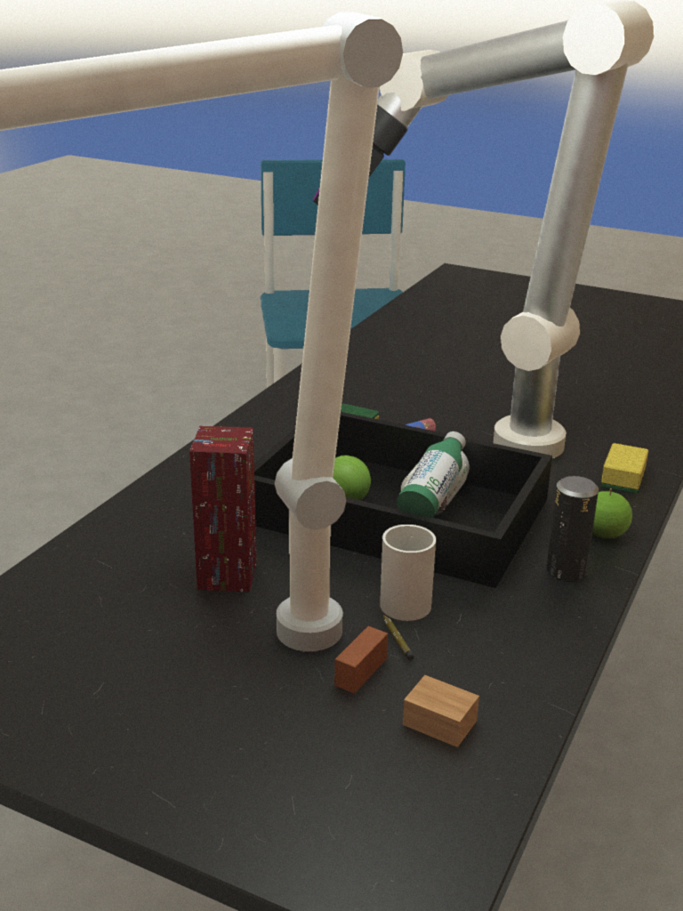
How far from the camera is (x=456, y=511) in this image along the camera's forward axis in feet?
5.095

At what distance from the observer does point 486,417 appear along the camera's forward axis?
184.9 centimetres

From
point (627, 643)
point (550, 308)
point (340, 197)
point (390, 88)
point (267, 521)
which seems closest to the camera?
point (340, 197)

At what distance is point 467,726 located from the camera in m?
1.129

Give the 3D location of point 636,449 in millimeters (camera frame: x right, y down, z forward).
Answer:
(463, -9, 1666)

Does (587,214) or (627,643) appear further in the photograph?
(627,643)

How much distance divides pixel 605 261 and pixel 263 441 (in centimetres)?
379.0

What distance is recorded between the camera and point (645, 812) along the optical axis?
6.513 ft

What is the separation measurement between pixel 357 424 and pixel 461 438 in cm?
21.6

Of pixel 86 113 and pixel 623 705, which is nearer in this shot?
pixel 86 113

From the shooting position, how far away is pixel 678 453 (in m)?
1.739

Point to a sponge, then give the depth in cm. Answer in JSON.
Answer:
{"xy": [624, 468], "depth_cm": 160.9}

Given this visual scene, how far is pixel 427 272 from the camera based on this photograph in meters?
4.934

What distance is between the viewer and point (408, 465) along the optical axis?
165.7 centimetres

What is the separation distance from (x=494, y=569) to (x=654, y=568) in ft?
4.910

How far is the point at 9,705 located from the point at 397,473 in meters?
0.710

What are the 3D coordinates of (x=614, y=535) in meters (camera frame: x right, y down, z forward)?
(0.379, 0.111, 1.474)

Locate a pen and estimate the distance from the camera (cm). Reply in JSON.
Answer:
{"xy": [398, 638], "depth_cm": 127.1}

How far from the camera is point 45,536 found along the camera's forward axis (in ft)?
9.251
